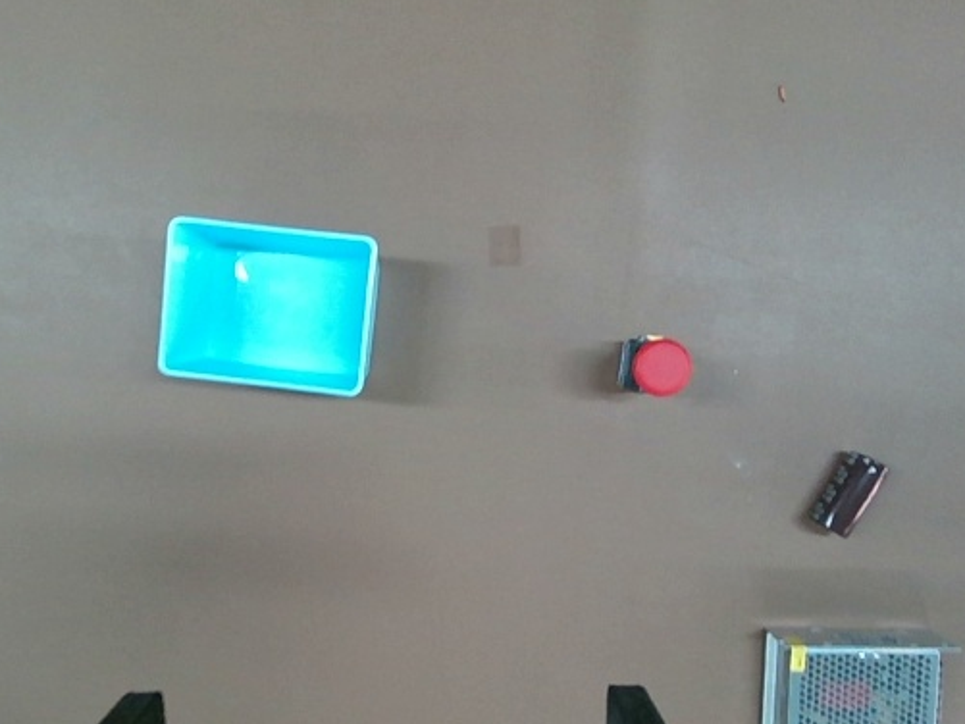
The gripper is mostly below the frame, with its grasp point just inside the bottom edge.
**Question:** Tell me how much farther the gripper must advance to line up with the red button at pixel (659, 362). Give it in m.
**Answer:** 0.336 m.

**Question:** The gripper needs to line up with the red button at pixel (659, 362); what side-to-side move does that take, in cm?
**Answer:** Right by 15.6 cm.

